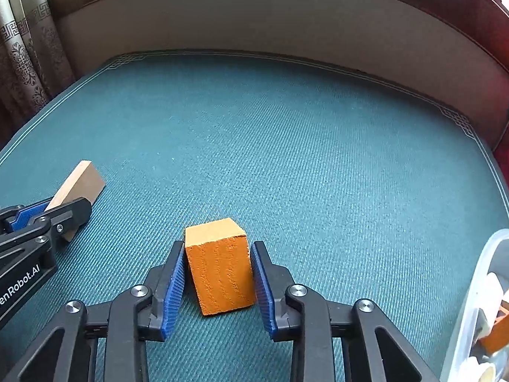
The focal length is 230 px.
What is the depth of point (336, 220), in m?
0.14
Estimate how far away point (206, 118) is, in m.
0.23
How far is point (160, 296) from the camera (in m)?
0.08
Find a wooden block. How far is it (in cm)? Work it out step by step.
Position in the image: (216, 247)
Edge pixels: (191, 273), (249, 259)
Apparent size = √((249 - 191)² + (273 - 259)²) = 60 px
True size ≈ 2.9 cm
Depth = focal length · true size / apparent size = 230 · 2.9 / 60 = 11.1 cm
